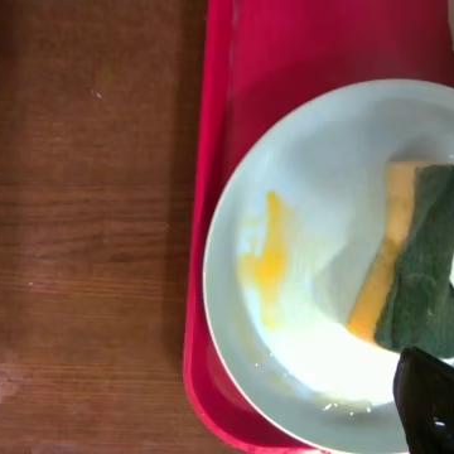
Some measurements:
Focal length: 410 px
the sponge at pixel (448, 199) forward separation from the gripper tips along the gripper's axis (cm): 10
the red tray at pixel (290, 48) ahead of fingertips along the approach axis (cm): 16
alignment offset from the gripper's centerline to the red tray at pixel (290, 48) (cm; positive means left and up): (-5, 6)
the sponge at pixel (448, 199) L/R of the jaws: right
